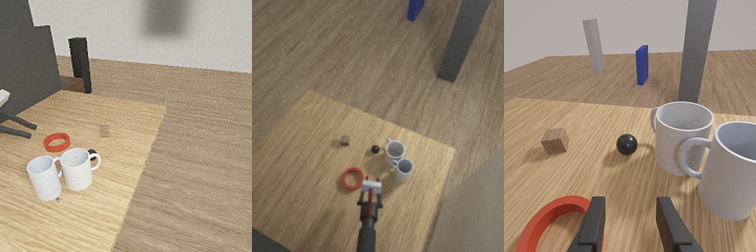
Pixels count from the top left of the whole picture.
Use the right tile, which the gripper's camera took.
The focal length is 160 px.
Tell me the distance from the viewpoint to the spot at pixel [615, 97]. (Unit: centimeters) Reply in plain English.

Its depth is about 230.5 centimetres.

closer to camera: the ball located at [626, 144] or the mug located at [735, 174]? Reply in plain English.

The mug sits closer.

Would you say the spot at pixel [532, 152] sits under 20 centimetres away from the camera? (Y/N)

N

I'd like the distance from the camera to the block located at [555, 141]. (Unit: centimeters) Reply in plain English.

The depth is 31.6 centimetres.

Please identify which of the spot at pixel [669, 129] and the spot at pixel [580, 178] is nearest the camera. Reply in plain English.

Looks like the spot at pixel [669, 129].

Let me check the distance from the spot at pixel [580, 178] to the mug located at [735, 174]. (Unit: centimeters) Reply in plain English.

23.2 centimetres or so.

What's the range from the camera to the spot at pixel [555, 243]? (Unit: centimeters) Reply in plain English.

20.2 centimetres or so.

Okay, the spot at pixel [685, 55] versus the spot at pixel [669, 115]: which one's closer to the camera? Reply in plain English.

The spot at pixel [669, 115].

